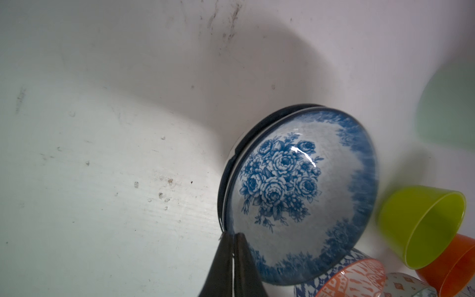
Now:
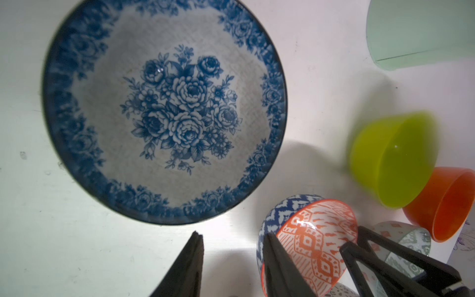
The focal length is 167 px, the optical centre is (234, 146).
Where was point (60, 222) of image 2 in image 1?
[146, 241]
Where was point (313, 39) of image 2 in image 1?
[374, 113]
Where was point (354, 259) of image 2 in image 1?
out of view
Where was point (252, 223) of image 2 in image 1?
hidden
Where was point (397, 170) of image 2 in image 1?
[418, 231]
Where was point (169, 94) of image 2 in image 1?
[268, 162]
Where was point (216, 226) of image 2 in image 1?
hidden
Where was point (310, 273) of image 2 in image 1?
out of view
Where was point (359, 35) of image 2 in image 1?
[411, 113]
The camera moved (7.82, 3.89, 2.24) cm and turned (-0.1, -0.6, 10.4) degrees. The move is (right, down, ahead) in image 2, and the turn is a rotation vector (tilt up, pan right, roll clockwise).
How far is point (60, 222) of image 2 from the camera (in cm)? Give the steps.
Match in image 1: (146, 241)
Lens distortion: small, but non-square pixels can throw off triangulation
Depth by eye ≈ 13.7 cm
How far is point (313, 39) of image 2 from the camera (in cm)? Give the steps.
Match in image 1: (374, 113)
Lens distortion: small, but non-square pixels can throw off triangulation
Depth by eye ≈ 17.7 cm
